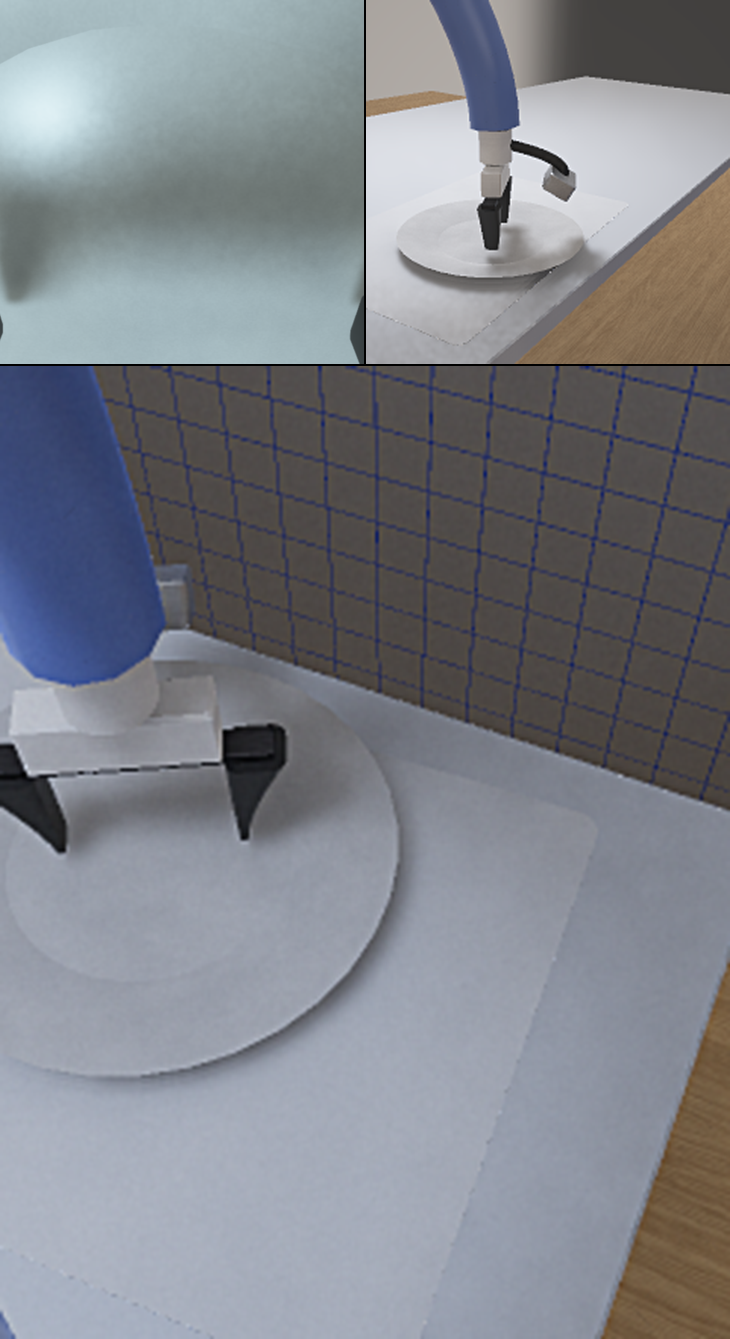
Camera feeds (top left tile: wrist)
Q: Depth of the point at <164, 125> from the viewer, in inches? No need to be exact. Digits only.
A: 3
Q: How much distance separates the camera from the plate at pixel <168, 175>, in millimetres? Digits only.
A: 86
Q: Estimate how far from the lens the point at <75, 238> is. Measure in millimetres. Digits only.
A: 93
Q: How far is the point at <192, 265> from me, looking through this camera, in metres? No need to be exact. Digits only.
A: 0.10
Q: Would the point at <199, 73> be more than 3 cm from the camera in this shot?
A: Yes.
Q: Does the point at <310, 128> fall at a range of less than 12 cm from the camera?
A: Yes.
